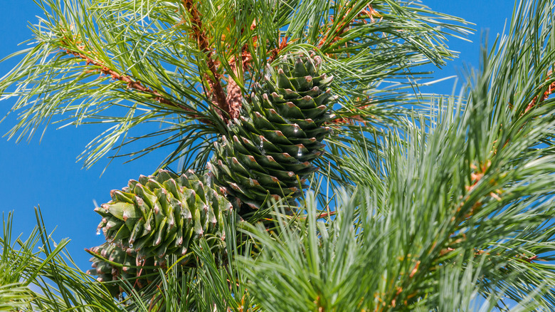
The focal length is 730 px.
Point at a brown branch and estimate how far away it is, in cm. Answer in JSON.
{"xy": [132, 83], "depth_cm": 60.7}
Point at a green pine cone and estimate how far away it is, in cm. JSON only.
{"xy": [276, 135], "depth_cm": 52.3}
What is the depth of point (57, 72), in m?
0.62
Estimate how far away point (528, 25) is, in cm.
43.2
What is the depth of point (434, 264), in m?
0.38
